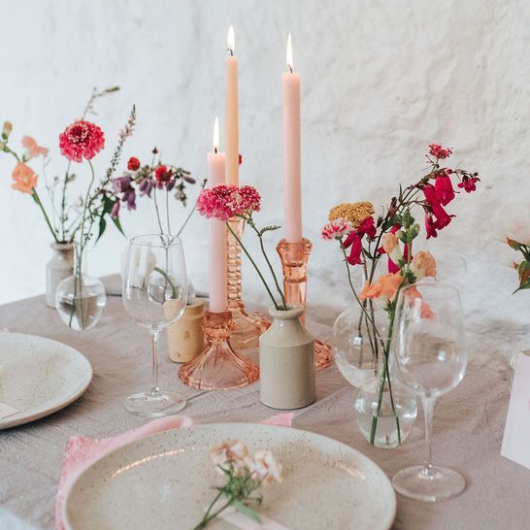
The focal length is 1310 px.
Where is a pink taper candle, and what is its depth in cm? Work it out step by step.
Location: (291, 148)
Endpoints: (289, 34), (293, 242)
Size in the image = sqrt((293 - 289)**2 + (242 - 34)**2) = 208 px
True size ~ 22.9 cm
Depth = focal length * true size / size in the image = 1310 * 22.9 / 208 = 144.2 cm
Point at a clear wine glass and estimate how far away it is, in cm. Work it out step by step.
Location: (431, 375)
Endpoints: (429, 501), (431, 282)
Size in the image = sqrt((431 - 429)**2 + (501 - 282)**2) = 219 px
True size ~ 19.0 cm
Depth = focal length * true size / size in the image = 1310 * 19.0 / 219 = 113.7 cm
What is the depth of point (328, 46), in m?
1.717
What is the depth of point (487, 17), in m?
1.555
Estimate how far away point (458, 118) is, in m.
1.600
